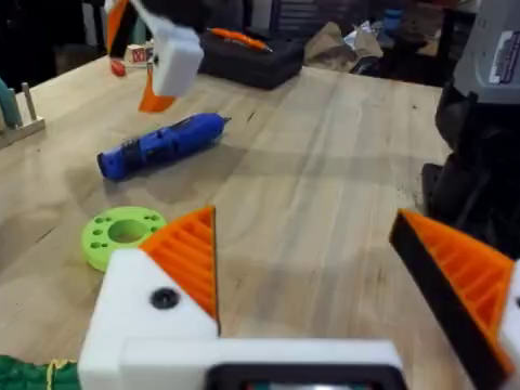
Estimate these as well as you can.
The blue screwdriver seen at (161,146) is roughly 5 cm across.
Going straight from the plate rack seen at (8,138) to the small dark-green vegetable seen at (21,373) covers 40 cm.
